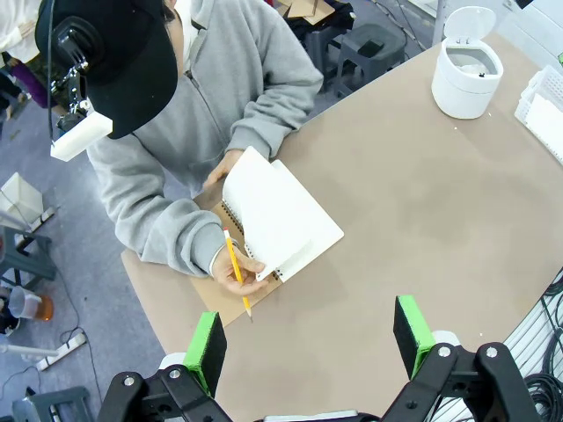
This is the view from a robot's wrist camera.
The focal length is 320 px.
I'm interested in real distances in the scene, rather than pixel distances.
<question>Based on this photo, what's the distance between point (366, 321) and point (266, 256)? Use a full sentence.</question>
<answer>Measured in 3D, the distance from point (366, 321) to point (266, 256) is 0.211 m.</answer>
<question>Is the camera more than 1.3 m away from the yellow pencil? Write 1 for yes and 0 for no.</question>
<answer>0</answer>
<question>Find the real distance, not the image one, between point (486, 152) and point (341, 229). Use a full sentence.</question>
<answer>The direct distance between point (486, 152) and point (341, 229) works out to 0.364 m.</answer>
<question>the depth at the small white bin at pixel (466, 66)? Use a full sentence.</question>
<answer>The small white bin at pixel (466, 66) appears at a camera distance of 0.563 m.</answer>
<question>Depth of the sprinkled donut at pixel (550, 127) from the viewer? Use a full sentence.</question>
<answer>There isn't a sprinkled donut in this view.</answer>
